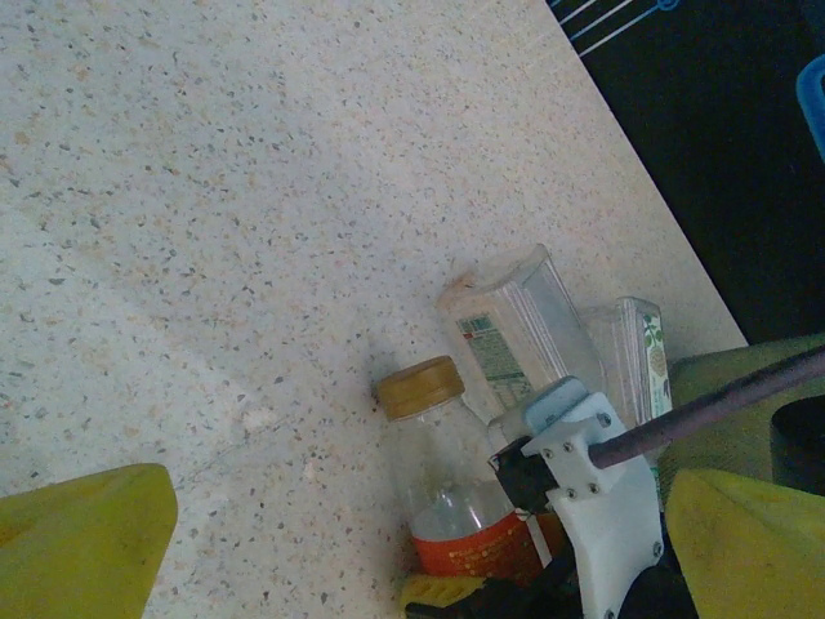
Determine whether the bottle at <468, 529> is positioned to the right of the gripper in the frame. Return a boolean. True
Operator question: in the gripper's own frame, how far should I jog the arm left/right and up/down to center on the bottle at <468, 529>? Right by 2.2 cm, down by 11.3 cm
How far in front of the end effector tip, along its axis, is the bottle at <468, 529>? 8.5 cm
